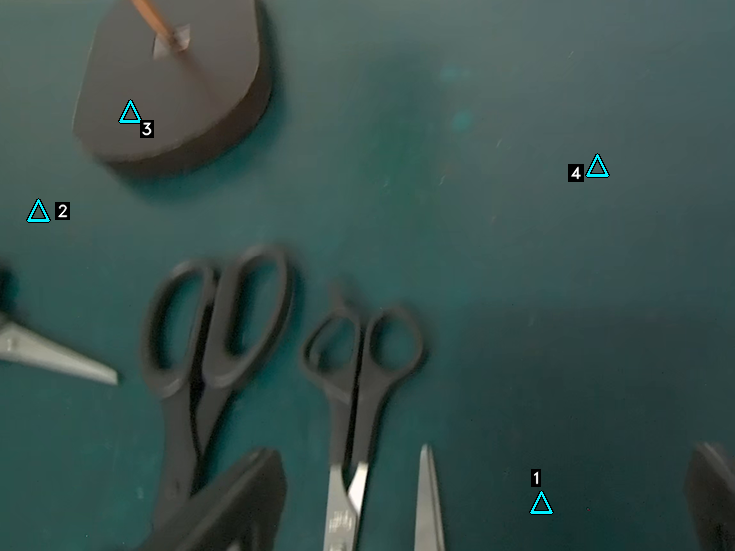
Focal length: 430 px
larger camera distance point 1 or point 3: point 3
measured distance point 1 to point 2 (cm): 34
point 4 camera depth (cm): 22
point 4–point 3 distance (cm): 30
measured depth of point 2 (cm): 32
